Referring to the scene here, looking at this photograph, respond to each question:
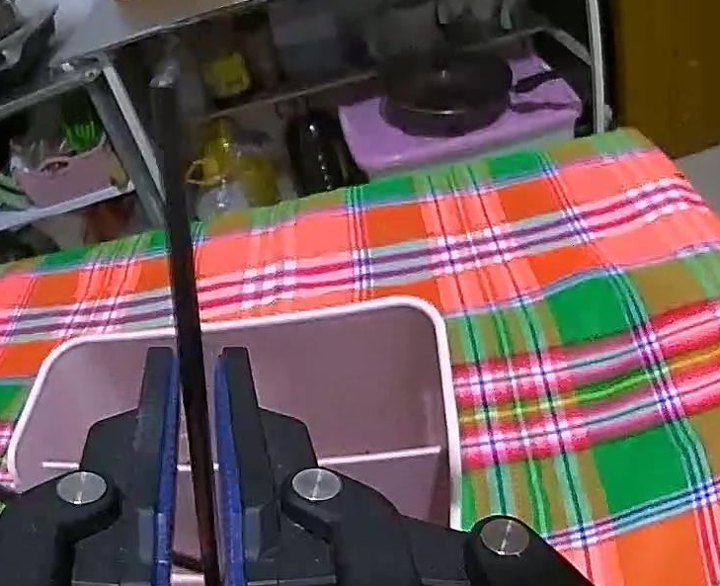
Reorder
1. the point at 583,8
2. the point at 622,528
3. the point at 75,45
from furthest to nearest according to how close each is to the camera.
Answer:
the point at 583,8 > the point at 75,45 > the point at 622,528

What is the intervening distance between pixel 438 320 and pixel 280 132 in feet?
4.753

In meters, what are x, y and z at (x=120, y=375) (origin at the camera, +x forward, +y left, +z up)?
(0.223, 0.092, -0.034)

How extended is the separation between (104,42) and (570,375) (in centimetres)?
102.1

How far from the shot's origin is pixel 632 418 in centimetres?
29.3

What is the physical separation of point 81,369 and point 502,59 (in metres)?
1.249

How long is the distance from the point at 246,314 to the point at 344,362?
0.699ft

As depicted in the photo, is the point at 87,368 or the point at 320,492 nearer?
the point at 320,492

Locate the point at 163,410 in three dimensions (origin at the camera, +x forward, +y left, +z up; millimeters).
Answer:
(97, 32, -20)

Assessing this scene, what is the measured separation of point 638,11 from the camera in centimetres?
119.0

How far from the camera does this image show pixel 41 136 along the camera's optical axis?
1.112 metres

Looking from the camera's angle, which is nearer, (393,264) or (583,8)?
(393,264)

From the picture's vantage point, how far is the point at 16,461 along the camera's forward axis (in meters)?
0.180

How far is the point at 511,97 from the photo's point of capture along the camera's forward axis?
124.1 cm

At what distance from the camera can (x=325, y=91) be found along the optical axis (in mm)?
1433

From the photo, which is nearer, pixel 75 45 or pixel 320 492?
pixel 320 492

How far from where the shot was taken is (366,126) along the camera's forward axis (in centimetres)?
134.3

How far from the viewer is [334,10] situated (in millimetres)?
1330

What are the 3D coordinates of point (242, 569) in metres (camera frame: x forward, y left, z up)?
(0.071, 0.013, -0.035)

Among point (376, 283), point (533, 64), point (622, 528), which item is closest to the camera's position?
point (622, 528)

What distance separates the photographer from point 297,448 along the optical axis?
9.5 centimetres

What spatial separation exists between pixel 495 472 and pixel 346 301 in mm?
164

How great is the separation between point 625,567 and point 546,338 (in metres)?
0.141
